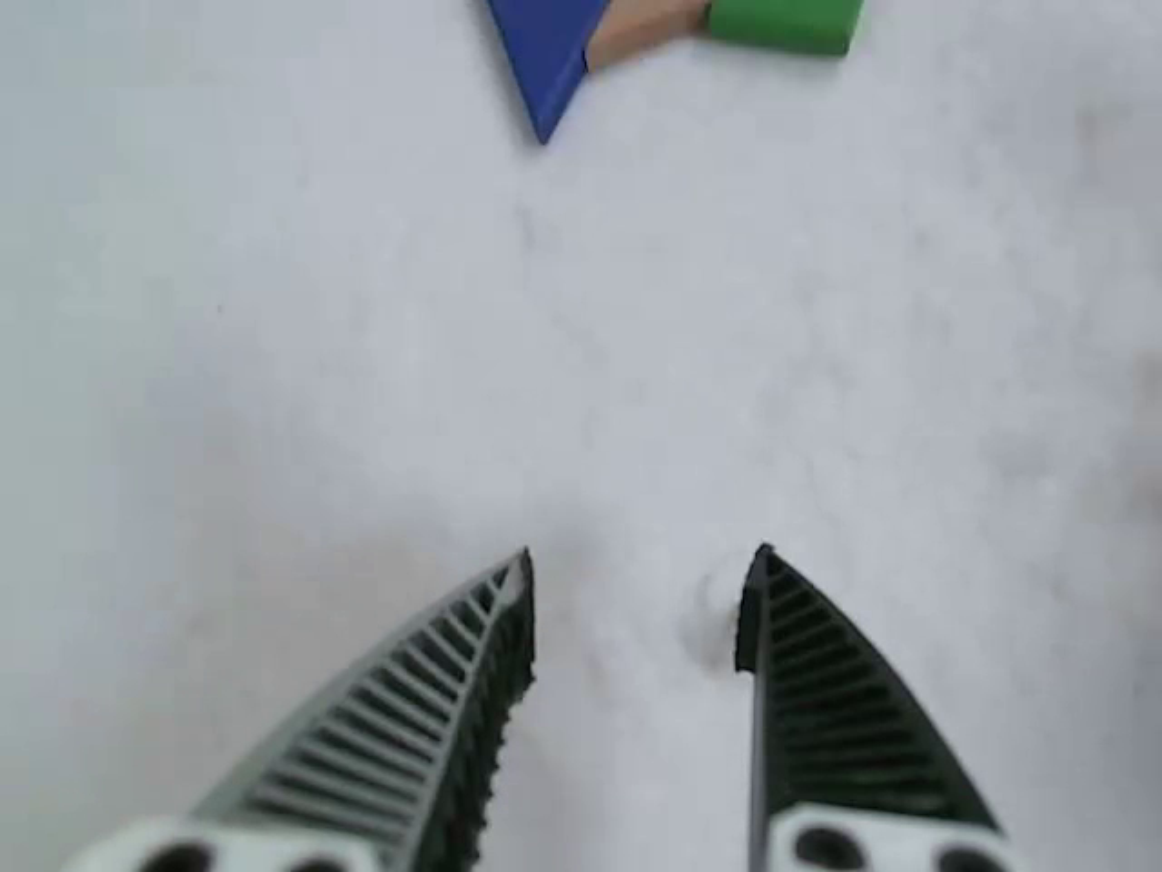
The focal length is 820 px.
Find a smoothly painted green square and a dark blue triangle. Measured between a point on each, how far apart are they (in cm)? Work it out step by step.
Smoothly painted green square: at (796, 26), depth ≈ 19.5 cm
Dark blue triangle: at (547, 35), depth ≈ 20.7 cm
Gap across the image ≈ 5.9 cm
Depth gap = 20.7 − 19.5 = 1.2 cm
Straight-line distance = √(gap across the image² + depth gap²) = √(5.9² + 1.2²) = 6.0 cm
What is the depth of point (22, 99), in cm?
24.9
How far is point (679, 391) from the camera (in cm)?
17.9
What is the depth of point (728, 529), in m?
0.169
